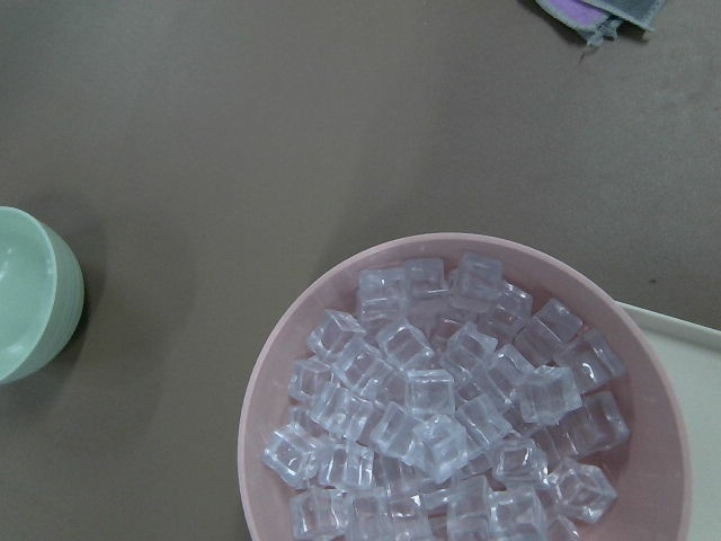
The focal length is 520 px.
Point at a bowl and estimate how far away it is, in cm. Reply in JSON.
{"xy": [41, 278], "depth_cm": 42.4}
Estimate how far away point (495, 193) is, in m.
0.35
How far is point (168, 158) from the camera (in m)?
0.43
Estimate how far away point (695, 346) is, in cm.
30.1
